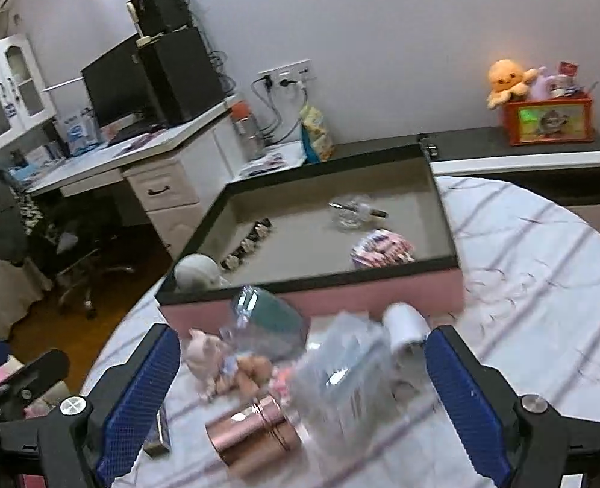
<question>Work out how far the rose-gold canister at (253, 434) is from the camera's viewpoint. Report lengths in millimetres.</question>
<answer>215</answer>
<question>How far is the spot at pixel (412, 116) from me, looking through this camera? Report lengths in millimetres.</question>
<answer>1380</answer>
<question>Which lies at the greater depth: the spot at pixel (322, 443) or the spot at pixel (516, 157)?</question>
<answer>spot at pixel (516, 157)</answer>
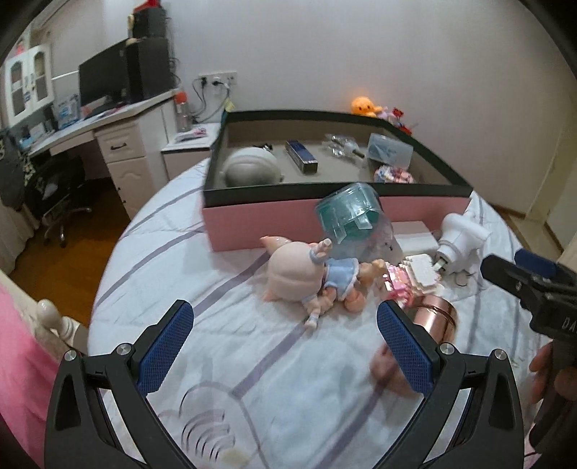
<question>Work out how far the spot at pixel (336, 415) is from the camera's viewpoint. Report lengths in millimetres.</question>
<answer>94</answer>
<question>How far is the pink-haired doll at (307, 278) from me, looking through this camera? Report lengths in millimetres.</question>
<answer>133</answer>
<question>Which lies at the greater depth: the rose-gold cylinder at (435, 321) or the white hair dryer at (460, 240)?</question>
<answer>white hair dryer</answer>
